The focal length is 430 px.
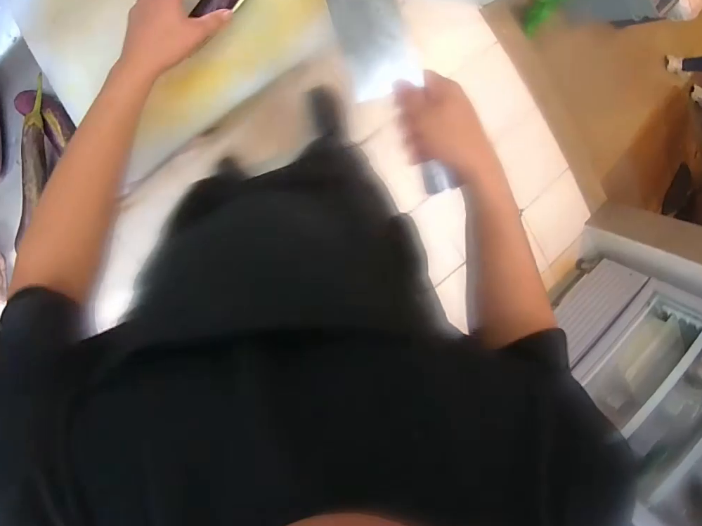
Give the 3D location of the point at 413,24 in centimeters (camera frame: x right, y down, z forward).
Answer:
(21.3, -78.6, 126.8)

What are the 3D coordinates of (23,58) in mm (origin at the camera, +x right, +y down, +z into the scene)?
(-436, -254, 400)

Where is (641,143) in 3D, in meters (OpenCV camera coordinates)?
(1.545, -0.579, 1.836)

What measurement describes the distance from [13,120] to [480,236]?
0.602m

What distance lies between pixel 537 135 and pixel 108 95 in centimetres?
158.0

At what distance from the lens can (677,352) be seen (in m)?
1.283

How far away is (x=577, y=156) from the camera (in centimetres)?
167.2

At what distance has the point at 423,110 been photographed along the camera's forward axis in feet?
1.254

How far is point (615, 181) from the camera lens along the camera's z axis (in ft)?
5.904

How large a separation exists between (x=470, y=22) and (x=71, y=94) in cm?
138.2

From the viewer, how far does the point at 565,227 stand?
5.542 feet

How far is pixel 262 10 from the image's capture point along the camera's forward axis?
0.437m

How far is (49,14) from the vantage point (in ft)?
1.270

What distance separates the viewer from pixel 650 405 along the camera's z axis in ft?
3.608

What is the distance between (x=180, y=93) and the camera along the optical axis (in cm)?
45.0
